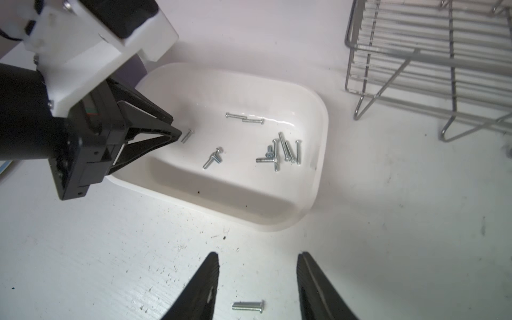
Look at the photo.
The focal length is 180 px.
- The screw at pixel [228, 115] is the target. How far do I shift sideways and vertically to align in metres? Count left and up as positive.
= (0.046, 0.019)
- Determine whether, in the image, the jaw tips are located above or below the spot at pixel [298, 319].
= Above.
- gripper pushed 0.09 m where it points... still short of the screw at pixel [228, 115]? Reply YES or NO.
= YES.
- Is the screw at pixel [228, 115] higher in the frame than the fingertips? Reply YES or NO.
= YES.
